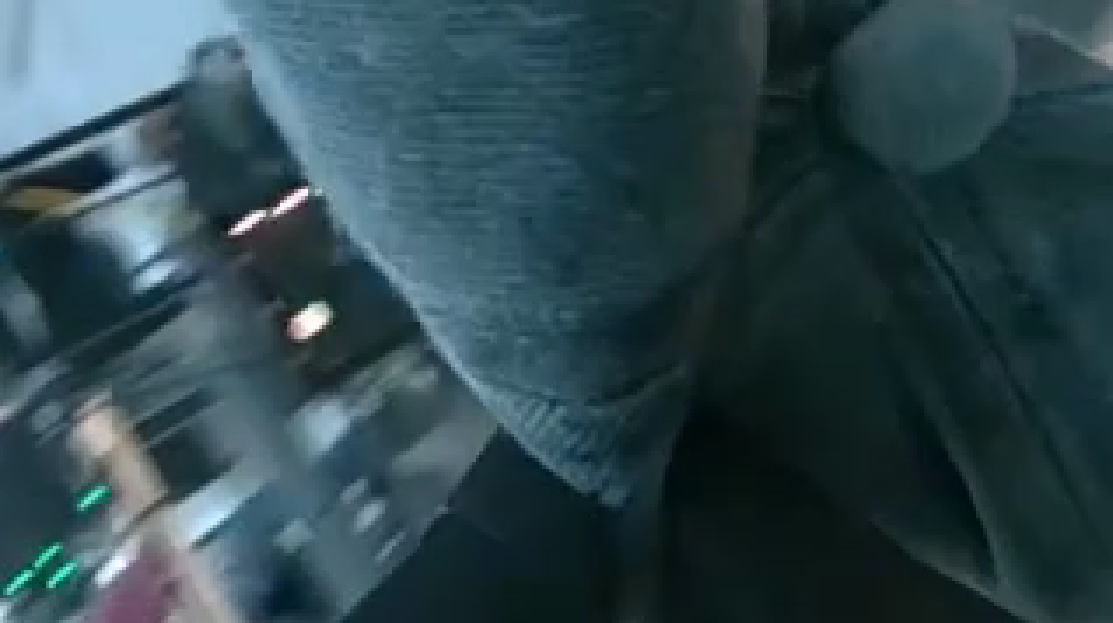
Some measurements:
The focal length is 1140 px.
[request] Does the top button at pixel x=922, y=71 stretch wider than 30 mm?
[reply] no
